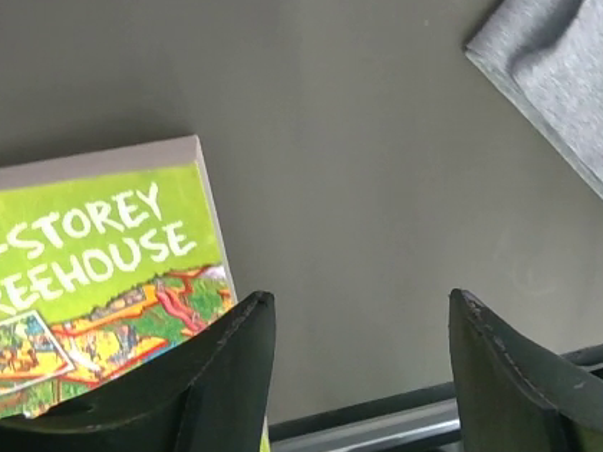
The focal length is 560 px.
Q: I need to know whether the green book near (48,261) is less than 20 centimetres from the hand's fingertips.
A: yep
